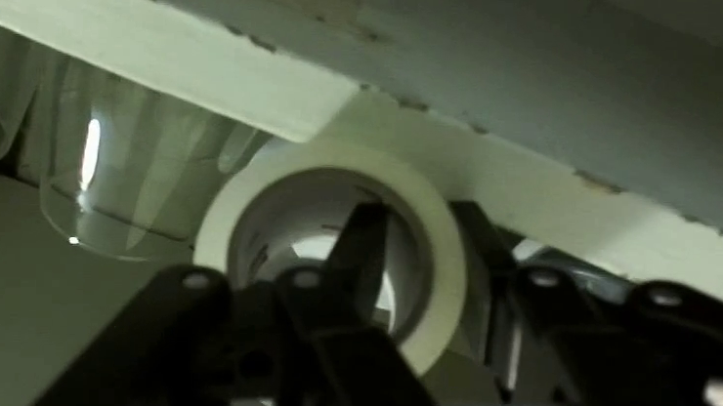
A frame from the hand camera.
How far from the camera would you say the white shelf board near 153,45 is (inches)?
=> about 6.2 inches
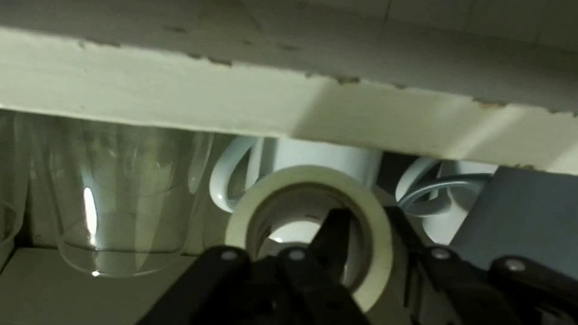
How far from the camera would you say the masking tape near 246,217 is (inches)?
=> about 6.0 inches
